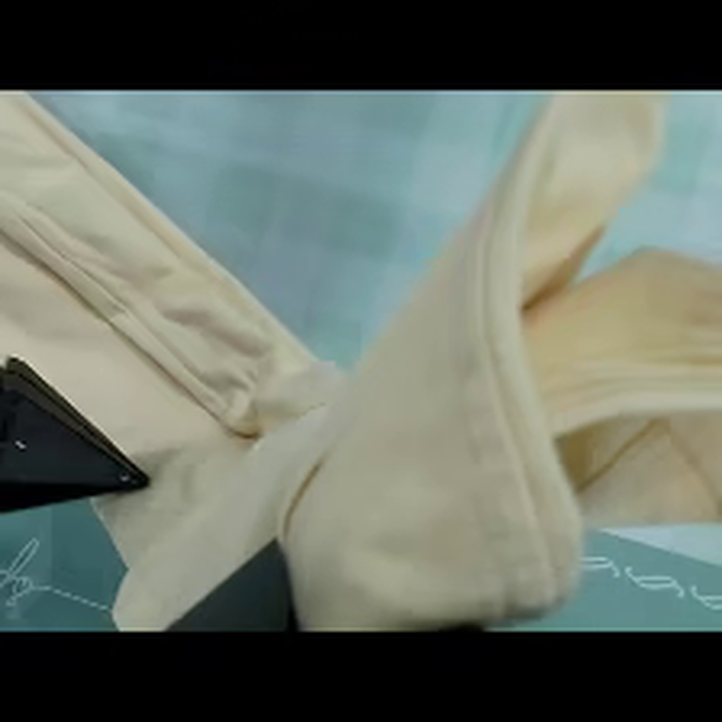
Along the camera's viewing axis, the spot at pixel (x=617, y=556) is 42 cm out.
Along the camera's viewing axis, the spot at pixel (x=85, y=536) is 47 cm out.
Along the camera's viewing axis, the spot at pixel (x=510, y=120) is 43 cm out.
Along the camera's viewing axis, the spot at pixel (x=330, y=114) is 45 cm out.
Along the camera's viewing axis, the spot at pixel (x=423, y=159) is 44 cm out.
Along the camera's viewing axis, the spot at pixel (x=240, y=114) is 46 cm out.
